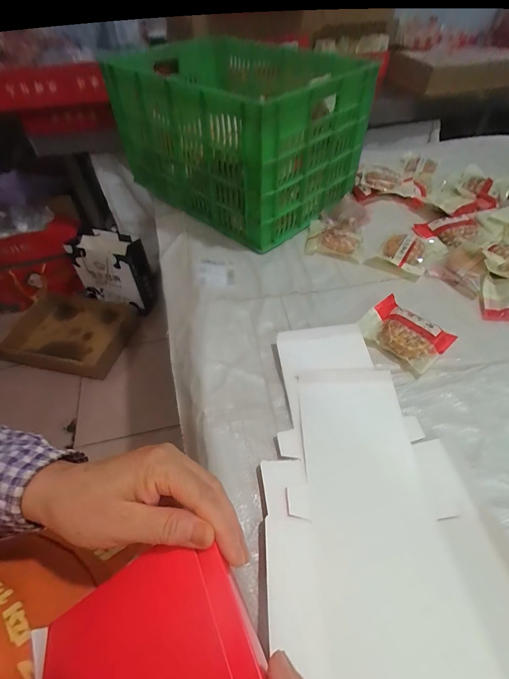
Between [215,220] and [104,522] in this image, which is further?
[215,220]

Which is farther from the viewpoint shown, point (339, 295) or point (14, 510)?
point (339, 295)

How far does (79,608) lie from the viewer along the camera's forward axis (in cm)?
22.3

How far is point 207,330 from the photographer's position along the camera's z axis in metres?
0.491

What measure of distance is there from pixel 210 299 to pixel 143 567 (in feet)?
1.263

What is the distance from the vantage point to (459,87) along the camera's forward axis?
112.7 centimetres

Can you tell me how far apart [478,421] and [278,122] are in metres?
0.489

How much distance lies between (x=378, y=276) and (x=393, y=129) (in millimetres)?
963

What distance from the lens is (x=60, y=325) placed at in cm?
140.2

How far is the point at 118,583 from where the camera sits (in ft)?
0.732

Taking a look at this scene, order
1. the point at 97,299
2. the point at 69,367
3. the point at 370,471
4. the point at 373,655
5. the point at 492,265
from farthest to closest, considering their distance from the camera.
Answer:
the point at 97,299 → the point at 69,367 → the point at 492,265 → the point at 370,471 → the point at 373,655

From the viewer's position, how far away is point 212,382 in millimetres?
429

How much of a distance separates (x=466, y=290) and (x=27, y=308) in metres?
1.590

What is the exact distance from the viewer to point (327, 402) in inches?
16.49

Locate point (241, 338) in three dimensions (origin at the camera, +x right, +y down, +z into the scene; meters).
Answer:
(-0.019, -0.002, 0.486)

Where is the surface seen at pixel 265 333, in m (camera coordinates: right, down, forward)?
(0.017, -0.010, 0.496)

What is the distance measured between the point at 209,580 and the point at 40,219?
1473mm

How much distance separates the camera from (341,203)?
2.287 ft

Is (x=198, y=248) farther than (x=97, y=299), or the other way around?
(x=97, y=299)

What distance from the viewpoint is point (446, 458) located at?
1.217 ft

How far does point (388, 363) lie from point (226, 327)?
0.789 ft

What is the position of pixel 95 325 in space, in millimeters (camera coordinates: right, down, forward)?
(-659, -57, 1349)

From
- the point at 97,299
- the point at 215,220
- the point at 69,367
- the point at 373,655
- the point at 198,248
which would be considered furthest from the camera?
the point at 97,299
